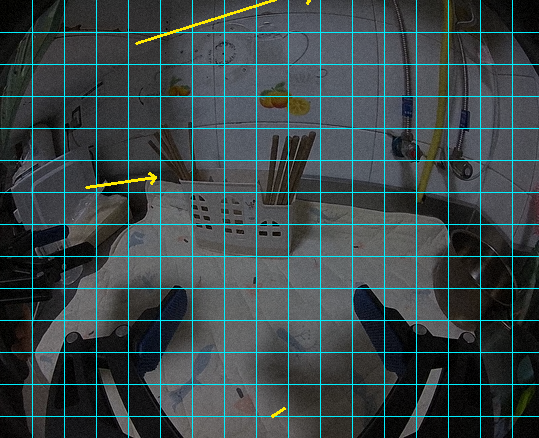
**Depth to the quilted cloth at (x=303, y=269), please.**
34.2 centimetres

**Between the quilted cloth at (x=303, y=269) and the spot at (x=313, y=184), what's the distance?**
17.0 centimetres

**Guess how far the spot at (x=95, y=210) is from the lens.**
42.5 centimetres

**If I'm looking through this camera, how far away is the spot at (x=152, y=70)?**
33.7 centimetres

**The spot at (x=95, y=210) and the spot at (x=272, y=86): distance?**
54.6 centimetres

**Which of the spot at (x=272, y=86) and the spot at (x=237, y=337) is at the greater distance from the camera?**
the spot at (x=272, y=86)

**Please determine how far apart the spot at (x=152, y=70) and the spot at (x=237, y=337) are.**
59.5 centimetres

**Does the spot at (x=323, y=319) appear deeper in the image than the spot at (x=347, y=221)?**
no

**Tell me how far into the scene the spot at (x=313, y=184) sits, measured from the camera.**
39.9 centimetres

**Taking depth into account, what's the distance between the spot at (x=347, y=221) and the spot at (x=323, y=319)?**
22.0 centimetres

